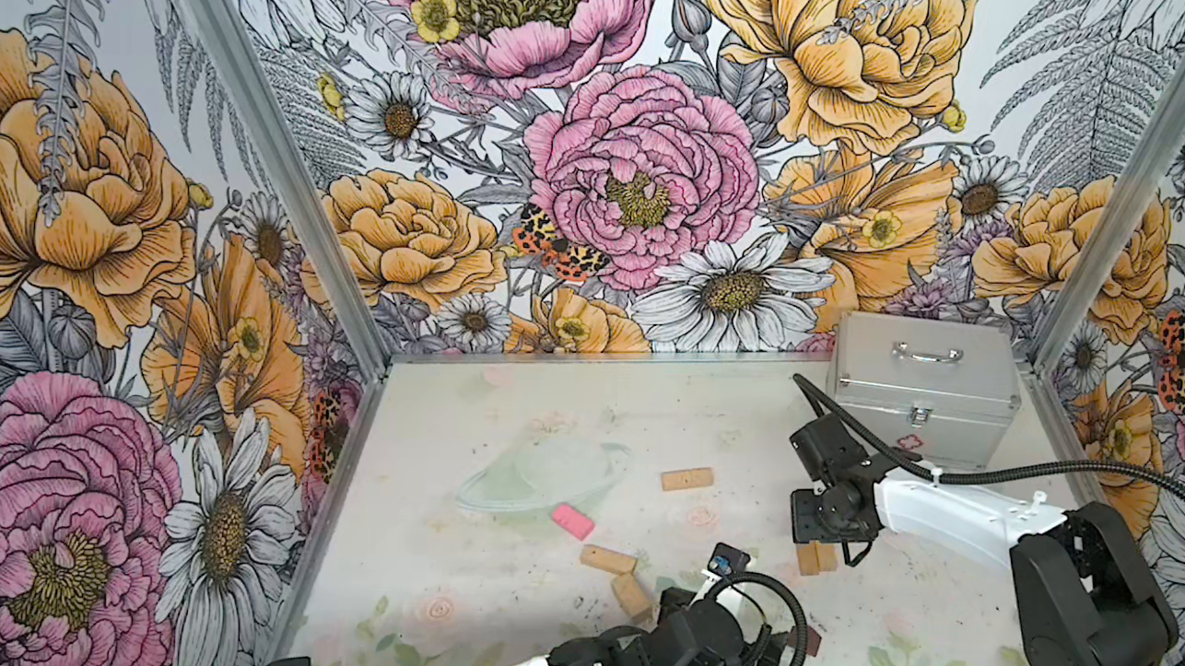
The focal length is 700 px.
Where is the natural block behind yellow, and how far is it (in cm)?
(681, 479), 105.9 cm
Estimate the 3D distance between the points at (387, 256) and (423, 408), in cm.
25.1
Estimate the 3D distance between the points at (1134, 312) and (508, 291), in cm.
97.5
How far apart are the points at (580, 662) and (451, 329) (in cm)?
81.8
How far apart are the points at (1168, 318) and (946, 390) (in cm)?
31.4
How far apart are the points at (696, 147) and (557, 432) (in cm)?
48.5
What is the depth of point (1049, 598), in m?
0.499
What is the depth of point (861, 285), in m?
1.163
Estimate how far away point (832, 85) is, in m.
0.917
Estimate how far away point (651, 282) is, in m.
1.155
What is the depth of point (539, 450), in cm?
111.6
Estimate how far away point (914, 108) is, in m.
0.945
